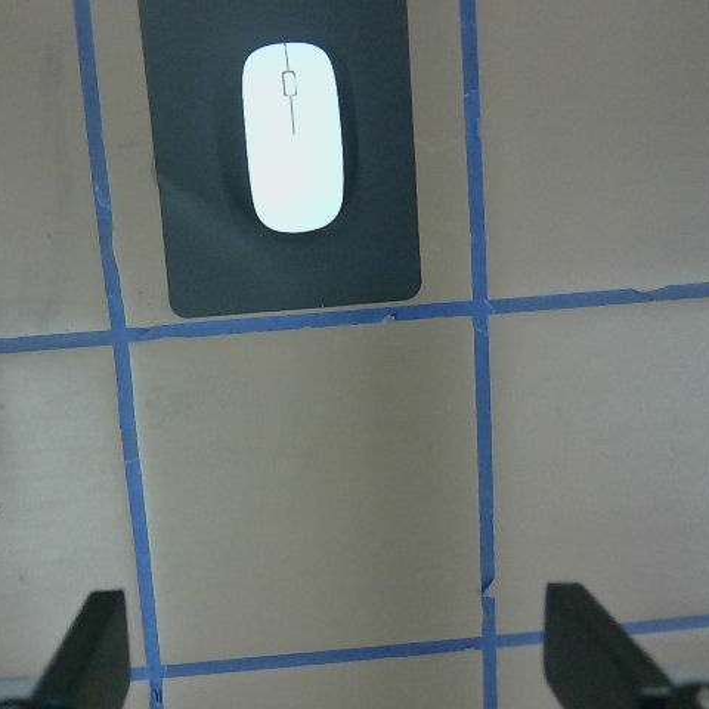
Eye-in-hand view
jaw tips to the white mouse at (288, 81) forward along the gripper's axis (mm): 264
